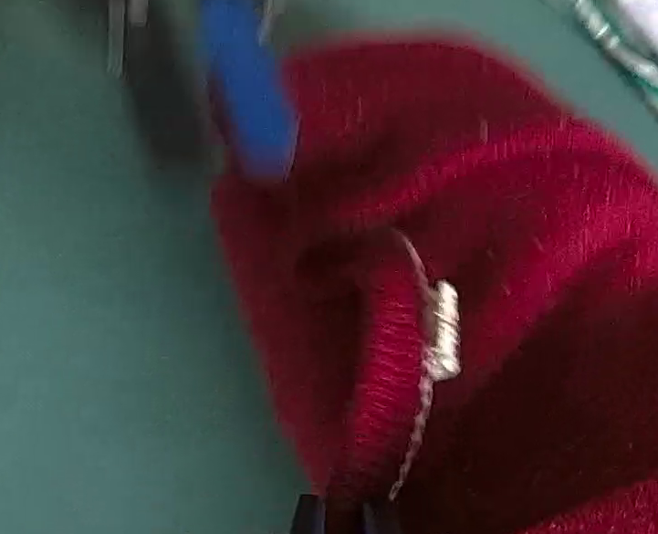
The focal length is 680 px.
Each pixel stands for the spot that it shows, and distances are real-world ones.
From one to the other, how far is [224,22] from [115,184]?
14.4cm

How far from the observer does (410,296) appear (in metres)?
0.134

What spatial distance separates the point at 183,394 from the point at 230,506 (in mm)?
43

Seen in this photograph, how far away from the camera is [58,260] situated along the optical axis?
0.255 m

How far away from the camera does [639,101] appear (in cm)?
45.0

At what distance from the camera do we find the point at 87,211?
0.275m

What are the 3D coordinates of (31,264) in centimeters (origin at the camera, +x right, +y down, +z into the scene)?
(-11.7, -0.3, 25.1)

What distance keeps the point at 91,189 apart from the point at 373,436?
20.4cm

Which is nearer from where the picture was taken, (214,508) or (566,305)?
(566,305)

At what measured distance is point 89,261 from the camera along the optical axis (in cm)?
25.8

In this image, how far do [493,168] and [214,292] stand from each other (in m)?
0.131

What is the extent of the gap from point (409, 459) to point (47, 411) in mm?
140

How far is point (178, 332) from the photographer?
244mm

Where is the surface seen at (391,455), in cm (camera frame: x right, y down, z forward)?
(1.2, 3.6, 12.7)

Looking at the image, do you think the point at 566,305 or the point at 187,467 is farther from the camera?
the point at 187,467

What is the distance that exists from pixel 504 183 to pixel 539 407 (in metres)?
0.056

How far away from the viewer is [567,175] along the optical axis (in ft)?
0.540

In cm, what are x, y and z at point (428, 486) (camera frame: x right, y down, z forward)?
(2.1, 4.5, 13.5)

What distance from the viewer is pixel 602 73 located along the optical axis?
0.466 metres

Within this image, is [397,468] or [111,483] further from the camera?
[111,483]

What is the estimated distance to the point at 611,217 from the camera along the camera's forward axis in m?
0.161
